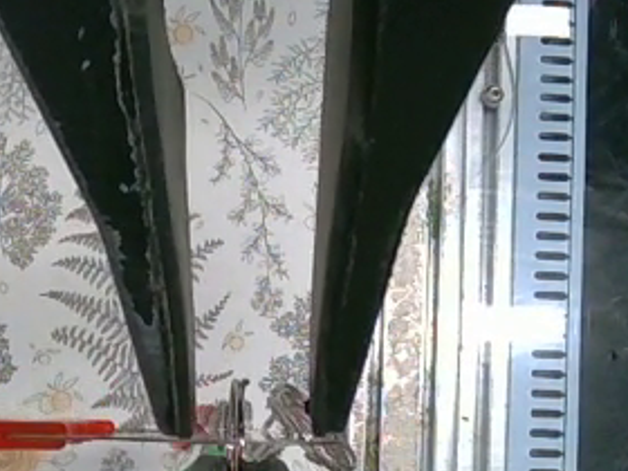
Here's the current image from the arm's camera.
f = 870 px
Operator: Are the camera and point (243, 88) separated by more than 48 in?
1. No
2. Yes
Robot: 1
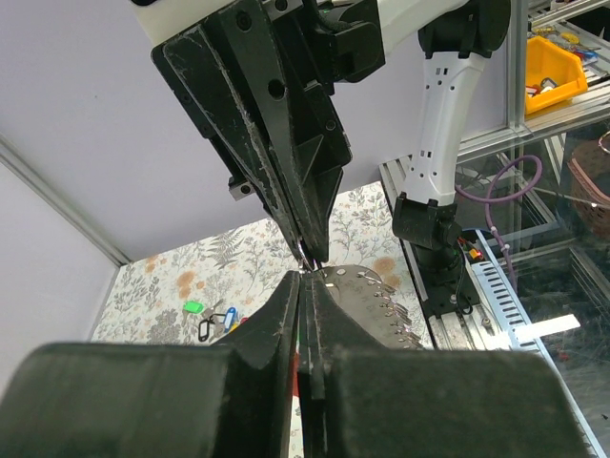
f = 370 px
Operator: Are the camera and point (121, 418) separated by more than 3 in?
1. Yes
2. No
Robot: 2
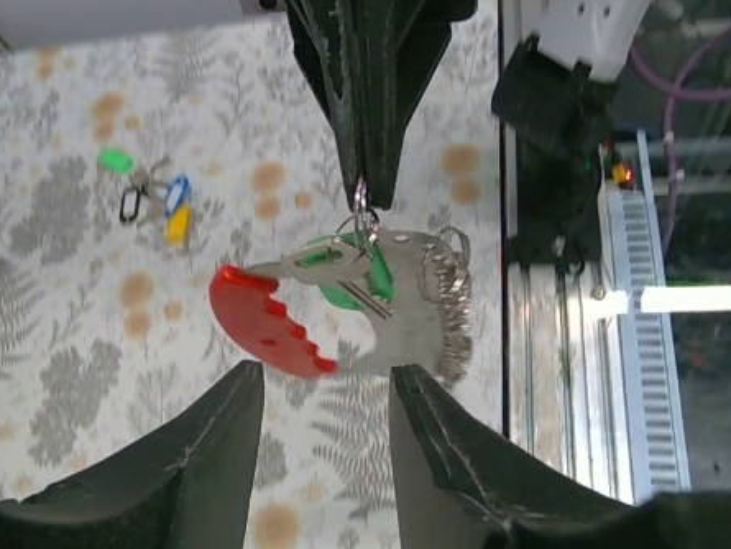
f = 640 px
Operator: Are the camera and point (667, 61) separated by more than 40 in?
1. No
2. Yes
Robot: 1
